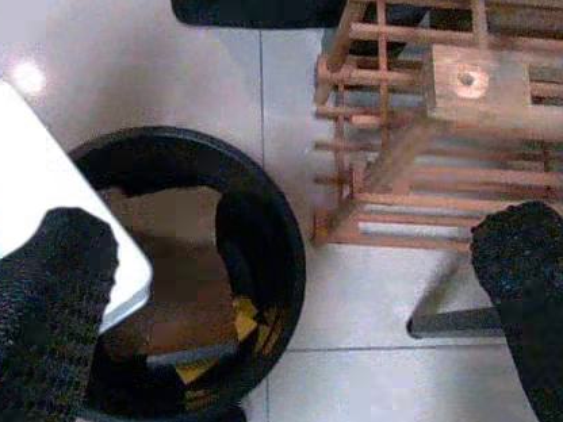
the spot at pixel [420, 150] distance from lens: 34.7 centimeters
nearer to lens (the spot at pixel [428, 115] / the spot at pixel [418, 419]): The spot at pixel [428, 115]
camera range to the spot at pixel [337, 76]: 63.0 centimeters
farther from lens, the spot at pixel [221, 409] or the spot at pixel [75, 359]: The spot at pixel [221, 409]
